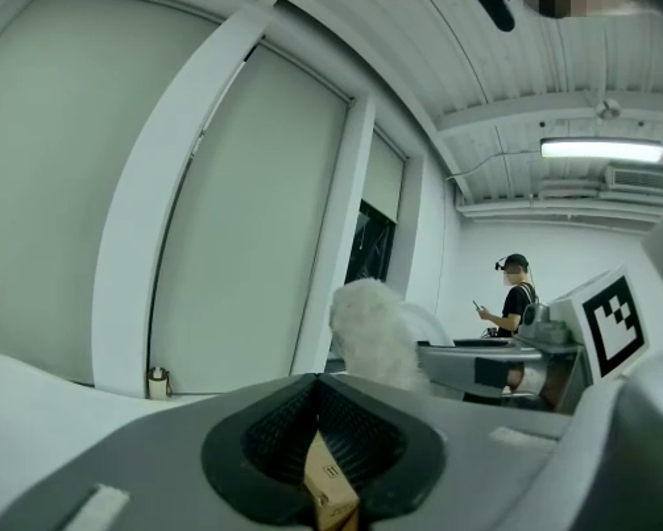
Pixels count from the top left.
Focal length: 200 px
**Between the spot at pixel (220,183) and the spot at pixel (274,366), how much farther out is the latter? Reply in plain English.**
20 centimetres farther.

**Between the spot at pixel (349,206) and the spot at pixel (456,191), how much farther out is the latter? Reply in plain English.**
138 centimetres farther.

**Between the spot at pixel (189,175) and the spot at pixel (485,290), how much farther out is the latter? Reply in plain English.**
158 centimetres farther.

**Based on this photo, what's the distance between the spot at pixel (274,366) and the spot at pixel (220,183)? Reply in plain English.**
Roughly 102 centimetres.

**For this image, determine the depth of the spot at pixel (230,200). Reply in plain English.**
About 87 centimetres from the camera.

